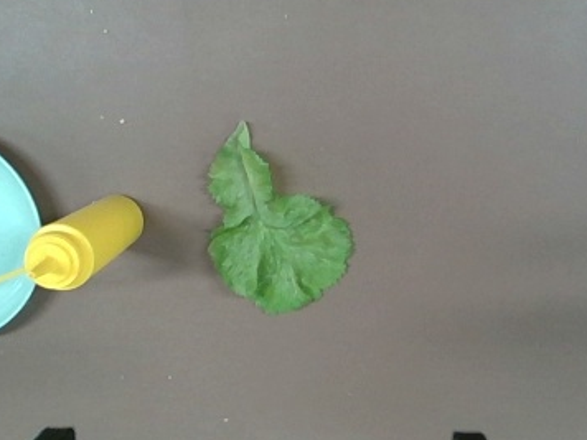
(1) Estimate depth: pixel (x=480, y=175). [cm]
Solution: 55.2
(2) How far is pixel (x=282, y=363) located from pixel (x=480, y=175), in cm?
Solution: 24.9
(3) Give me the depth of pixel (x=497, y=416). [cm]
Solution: 59.4
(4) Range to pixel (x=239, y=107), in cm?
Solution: 55.4
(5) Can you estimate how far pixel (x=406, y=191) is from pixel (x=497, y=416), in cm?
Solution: 23.1
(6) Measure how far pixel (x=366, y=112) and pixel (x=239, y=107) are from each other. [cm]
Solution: 11.0
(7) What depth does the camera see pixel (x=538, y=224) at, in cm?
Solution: 55.7
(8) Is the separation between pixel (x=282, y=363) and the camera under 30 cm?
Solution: Nope.
